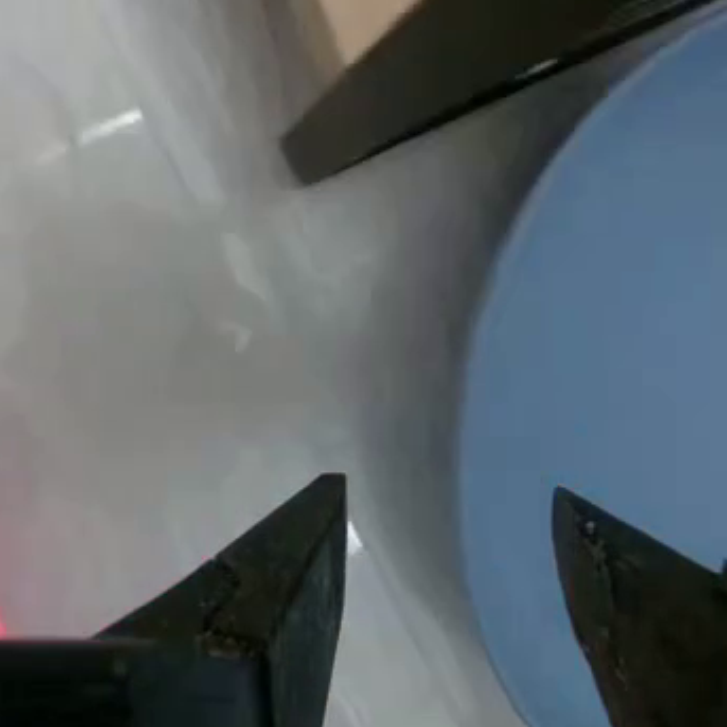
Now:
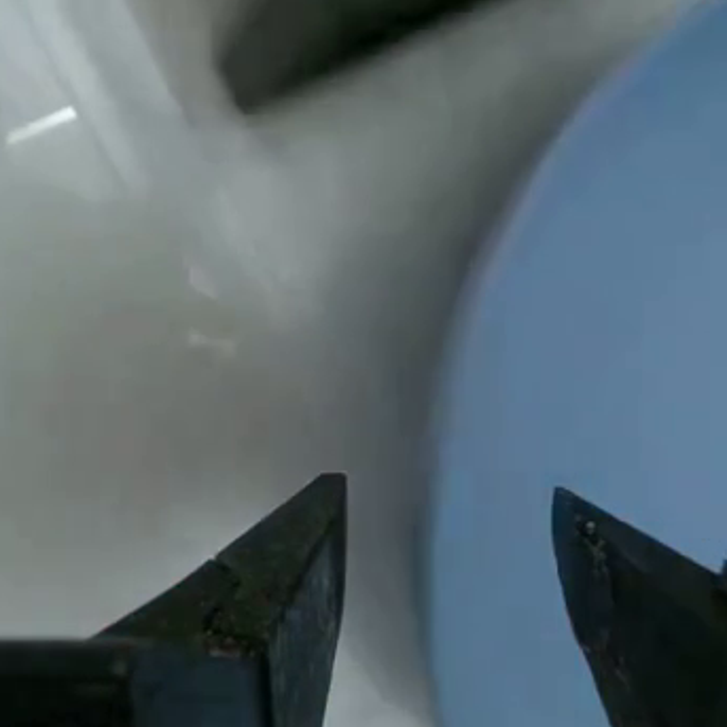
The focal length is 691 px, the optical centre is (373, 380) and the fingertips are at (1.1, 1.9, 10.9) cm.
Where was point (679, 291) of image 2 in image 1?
[669, 291]
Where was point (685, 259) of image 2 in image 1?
[675, 264]
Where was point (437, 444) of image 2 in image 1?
[457, 432]
